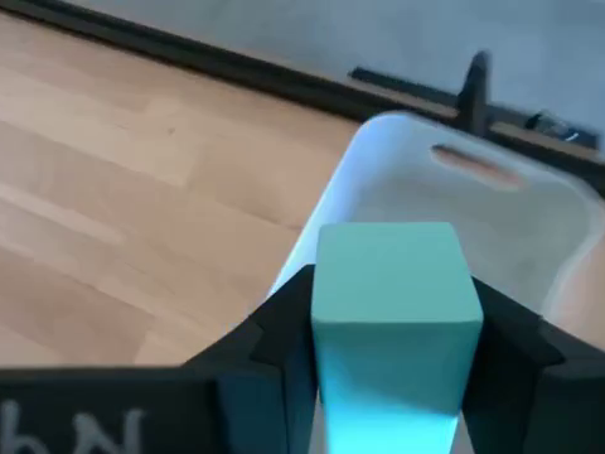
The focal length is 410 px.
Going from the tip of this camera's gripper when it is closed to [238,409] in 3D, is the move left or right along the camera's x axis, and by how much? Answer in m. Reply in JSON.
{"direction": "left", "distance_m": 0.027}

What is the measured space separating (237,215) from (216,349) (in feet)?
0.792

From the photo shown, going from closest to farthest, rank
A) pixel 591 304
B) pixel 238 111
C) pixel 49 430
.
pixel 49 430
pixel 591 304
pixel 238 111

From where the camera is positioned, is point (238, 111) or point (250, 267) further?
point (238, 111)

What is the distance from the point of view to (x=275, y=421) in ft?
0.206

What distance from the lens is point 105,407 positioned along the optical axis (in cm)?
3.5

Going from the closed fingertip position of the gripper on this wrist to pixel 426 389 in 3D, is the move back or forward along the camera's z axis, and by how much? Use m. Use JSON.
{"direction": "back", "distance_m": 0.025}

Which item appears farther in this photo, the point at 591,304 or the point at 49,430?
the point at 591,304

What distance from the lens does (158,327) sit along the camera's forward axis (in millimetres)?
282

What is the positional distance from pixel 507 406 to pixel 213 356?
4.8 centimetres

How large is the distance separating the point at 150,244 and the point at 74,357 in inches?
3.52

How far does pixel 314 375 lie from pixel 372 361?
1.4 centimetres

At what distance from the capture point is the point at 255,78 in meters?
0.332

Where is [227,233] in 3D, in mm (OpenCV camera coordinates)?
(-53, 5, 301)

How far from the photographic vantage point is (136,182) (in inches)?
12.90

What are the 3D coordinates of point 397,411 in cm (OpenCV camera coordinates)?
(2.1, 4.1, 8.8)

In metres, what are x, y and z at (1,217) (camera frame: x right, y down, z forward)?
(-0.234, -0.008, 0.337)

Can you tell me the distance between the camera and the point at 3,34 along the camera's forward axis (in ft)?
1.328

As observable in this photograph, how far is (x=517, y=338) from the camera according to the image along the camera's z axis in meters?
0.067

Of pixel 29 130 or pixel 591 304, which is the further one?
pixel 29 130

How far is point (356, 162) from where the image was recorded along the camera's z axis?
24.2cm

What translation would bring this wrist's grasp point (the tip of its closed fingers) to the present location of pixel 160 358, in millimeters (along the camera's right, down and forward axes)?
(-110, 67, 164)

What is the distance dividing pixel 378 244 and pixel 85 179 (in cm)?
31.3

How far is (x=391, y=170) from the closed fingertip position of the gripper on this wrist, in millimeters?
187

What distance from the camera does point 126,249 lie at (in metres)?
0.309

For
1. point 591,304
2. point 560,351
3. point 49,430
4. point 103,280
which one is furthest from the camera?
point 103,280

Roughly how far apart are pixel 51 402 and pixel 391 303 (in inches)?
2.24
